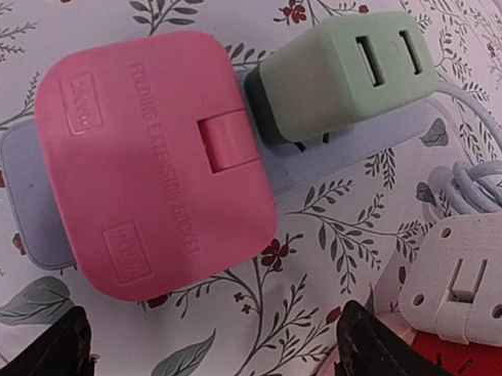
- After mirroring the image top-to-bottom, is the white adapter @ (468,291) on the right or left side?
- Right
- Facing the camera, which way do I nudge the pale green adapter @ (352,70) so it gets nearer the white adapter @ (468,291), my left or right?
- Left
